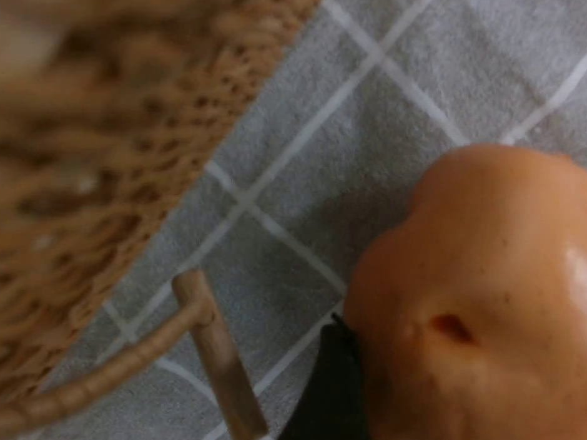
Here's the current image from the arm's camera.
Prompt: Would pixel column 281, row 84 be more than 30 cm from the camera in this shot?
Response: no

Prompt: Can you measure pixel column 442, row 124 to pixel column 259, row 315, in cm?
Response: roughly 6.9 cm

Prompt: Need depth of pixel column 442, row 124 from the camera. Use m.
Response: roughly 0.139 m

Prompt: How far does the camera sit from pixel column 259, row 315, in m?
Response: roughly 0.154 m

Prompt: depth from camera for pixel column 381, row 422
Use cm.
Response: roughly 7.8 cm

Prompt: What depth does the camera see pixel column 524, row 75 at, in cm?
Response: roughly 13.5 cm

